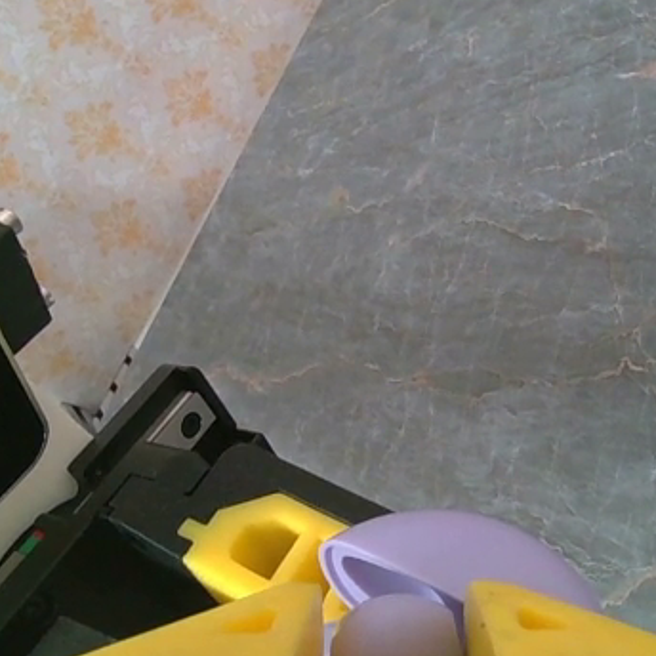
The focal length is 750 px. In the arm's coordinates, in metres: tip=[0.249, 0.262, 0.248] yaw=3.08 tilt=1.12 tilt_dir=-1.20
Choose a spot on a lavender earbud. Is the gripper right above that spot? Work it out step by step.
Lavender earbud: pixel (395, 651)
Where the gripper would land: (395, 615)
Error right in the image ≈ 0.003 m
Error up in the image ≈ -0.004 m
Image right, in the arm's axes = (cos(yaw), sin(yaw)) = (cos(3.08), sin(3.08)) = (-0.998, 0.062)
Image up, in the arm's axes = (-sin(yaw), cos(yaw)) = (-0.062, -0.998)
Move = error right × image right + error up × image up = 0.003 × (-0.998, 0.062) + (-0.004) × (-0.062, -0.998) = (-0.003, 0.004) m
Target = tip + move = (0.249, 0.262) + (-0.003, 0.004) = (0.246, 0.266) m
Length of the move = √((-0.003)² + 0.004²) = 0.005 m
Lined up (within 0.02 m)? 0.005 < 0.02, so yes
